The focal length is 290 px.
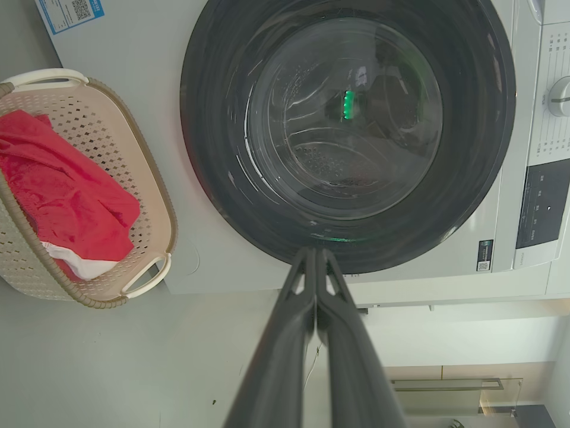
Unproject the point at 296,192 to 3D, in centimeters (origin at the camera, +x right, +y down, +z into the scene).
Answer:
(2.1, -3.7, 50.2)

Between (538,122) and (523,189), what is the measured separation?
0.104m

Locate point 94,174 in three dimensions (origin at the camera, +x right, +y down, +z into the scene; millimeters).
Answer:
(-249, -51, 409)

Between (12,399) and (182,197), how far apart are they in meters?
0.355

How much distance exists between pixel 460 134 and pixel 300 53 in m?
0.248

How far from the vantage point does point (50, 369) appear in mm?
441

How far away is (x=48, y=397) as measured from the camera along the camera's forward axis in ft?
1.423

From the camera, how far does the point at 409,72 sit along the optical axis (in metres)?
0.391

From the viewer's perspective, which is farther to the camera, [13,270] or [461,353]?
[461,353]

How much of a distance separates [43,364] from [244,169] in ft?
1.326

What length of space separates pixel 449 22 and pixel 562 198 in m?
0.335

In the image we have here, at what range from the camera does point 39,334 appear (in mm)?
431

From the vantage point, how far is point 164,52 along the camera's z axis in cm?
43.1

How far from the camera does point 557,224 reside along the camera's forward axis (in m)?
0.429

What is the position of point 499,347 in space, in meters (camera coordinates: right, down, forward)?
(2.148, 1.341, 2.587)

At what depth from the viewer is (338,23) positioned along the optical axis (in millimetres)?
377

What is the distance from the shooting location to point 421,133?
1.344 ft

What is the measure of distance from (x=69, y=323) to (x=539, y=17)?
2.628 feet

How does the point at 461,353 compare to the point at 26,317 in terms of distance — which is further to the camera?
the point at 461,353

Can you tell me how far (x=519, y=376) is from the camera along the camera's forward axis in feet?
8.608
